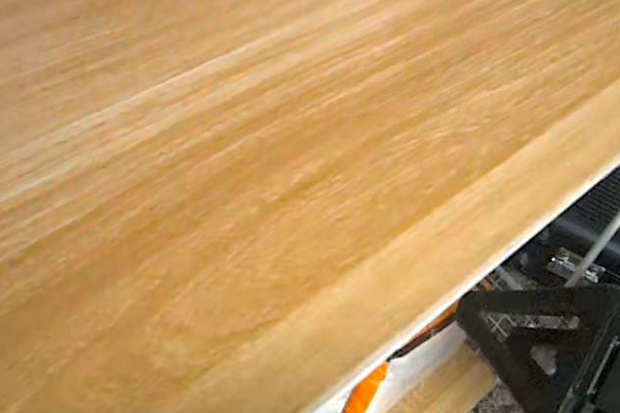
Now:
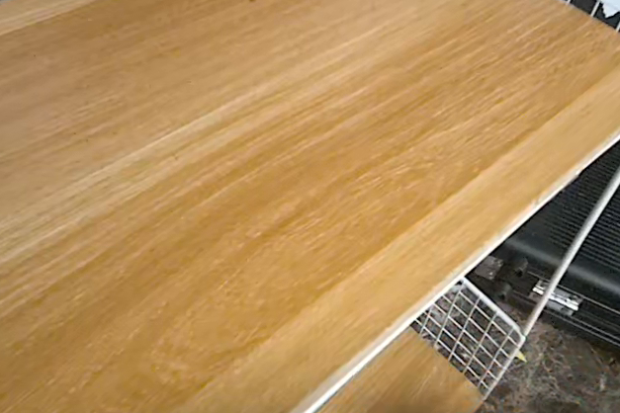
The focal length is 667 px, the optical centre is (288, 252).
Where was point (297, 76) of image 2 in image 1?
[329, 13]
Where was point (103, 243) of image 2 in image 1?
[109, 195]
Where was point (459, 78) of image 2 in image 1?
[510, 24]
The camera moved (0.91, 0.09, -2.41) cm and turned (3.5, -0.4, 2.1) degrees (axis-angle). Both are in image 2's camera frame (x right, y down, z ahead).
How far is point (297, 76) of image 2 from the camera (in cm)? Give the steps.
Match in image 1: (329, 13)
Lens distortion: small, but non-square pixels can throw off triangulation
Estimated depth ≈ 23.9 cm
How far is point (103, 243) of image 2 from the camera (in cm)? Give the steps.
Match in image 1: (109, 195)
Lens distortion: small
With the camera's turn undone = (109, 195) rotated by (-3.5, 0.4, -2.1) degrees = (113, 242)
Shift in x = 113 - 103 = 10 px
Pixels from centre = 113 - 288 = -175 px
Depth = (focal length · move right - pixels from centre · move ahead) / shift = (667 · 0.91 - (-175) · (-2.41)) / 10 = (606.97 - 421.75) / 10 = 185.22 / 10 = 18.5 cm
